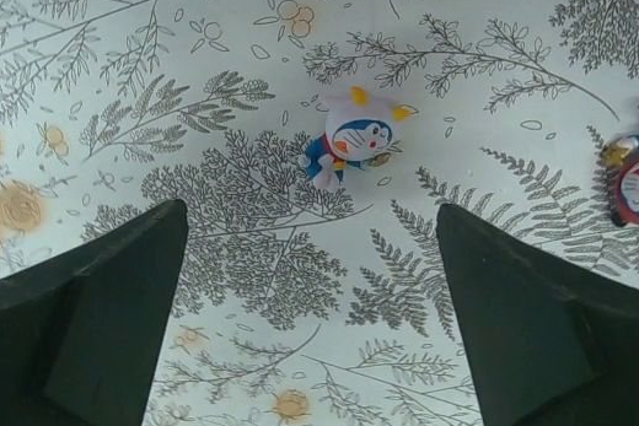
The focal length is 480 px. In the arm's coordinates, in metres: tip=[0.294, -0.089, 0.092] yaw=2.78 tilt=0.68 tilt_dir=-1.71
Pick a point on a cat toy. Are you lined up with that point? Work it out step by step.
Cat toy: at (356, 140)
Spot straight below the gripper: (337, 167)
Gap right in the picture ~ 0.010 m
Gap up in the picture ~ 0.014 m
Picture right, in the arm's axes = (cos(yaw), sin(yaw)) = (cos(2.78), sin(2.78)) = (-0.935, 0.354)
Picture up, in the arm's axes = (-sin(yaw), cos(yaw)) = (-0.354, -0.935)
Move = gap right * picture right + gap up * picture up = 0.010 * (-0.935, 0.354) + 0.014 * (-0.354, -0.935) = (-0.014, -0.010) m
Goal = tip + move = (0.294, -0.089) + (-0.014, -0.010) = (0.280, -0.099) m
Length of the move = sqrt((-0.014)**2 + (-0.010)**2) = 0.017 m
Lined up (within 0.02 m)? 0.017 < 0.02, so yes
